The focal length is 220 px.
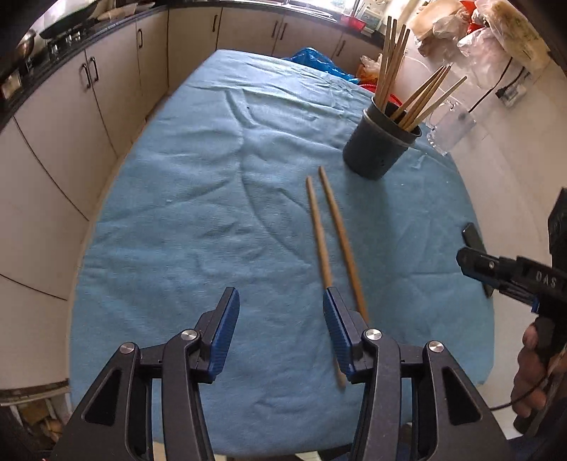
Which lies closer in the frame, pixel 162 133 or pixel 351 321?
pixel 351 321

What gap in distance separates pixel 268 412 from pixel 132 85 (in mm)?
1404

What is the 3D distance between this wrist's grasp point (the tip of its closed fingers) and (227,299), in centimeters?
3.8

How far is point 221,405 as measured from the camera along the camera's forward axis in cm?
13.9

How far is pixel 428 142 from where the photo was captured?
1.484ft

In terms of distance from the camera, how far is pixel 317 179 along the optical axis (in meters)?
0.266

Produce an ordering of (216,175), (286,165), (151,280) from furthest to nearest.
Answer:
1. (286,165)
2. (216,175)
3. (151,280)

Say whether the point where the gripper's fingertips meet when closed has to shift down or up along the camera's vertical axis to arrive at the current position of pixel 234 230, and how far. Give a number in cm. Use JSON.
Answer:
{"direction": "up", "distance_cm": 4.1}

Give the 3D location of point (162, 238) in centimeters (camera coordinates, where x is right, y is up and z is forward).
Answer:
(-11.3, -0.2, 18.4)

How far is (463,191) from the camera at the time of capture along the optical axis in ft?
1.360

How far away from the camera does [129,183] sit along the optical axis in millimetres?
193

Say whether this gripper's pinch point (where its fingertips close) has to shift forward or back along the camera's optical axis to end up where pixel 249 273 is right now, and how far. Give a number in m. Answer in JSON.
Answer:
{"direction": "forward", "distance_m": 0.066}

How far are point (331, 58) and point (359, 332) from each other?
1524 mm

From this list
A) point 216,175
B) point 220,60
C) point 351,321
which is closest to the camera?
point 351,321

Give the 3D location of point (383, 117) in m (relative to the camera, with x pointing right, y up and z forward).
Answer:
(0.120, 0.141, 0.211)

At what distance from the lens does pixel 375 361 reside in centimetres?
6.1

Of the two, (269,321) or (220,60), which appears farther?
(220,60)

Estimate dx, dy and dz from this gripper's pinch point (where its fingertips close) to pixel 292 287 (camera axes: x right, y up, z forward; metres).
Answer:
(0.010, -0.014, 0.072)

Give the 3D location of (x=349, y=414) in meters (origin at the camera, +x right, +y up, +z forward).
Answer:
(0.067, -0.177, 0.156)

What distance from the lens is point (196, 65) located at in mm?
1066

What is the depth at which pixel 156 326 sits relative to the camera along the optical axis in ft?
0.501

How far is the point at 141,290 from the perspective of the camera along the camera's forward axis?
0.526 feet

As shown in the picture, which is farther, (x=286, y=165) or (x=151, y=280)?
(x=286, y=165)

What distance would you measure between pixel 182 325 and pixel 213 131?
23.5 centimetres

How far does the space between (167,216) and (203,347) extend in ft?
0.533

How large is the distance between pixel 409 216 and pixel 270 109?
0.275 meters

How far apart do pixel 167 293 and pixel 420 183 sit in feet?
1.412
